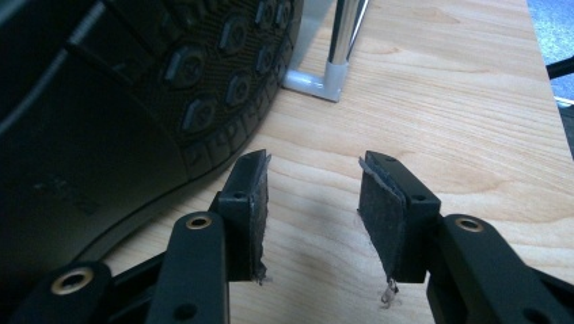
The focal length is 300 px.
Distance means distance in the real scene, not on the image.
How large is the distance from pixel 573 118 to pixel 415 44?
1197mm

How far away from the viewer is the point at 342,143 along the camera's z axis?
171mm

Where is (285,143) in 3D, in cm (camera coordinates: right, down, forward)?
(-0.1, -1.1, 16.8)

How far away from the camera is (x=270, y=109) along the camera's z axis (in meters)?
0.182

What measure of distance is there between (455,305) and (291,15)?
14.6 centimetres

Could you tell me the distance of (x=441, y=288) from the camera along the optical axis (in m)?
0.069

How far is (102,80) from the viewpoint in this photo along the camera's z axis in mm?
73

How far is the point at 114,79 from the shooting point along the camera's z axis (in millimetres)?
76

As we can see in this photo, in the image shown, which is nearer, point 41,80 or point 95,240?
point 41,80

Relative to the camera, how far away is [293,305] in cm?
12.1

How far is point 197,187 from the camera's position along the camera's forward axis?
0.447ft

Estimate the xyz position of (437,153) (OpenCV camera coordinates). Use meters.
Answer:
(0.087, -0.005, 0.171)

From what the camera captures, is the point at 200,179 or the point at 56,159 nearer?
the point at 56,159

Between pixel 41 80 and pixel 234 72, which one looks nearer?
pixel 41 80

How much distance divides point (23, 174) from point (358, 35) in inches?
8.99

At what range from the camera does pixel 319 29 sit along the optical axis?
0.762 feet

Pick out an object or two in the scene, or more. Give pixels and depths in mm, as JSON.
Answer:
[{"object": "table", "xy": [438, 102], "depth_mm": 196}]

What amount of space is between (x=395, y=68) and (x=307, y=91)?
2.94 inches
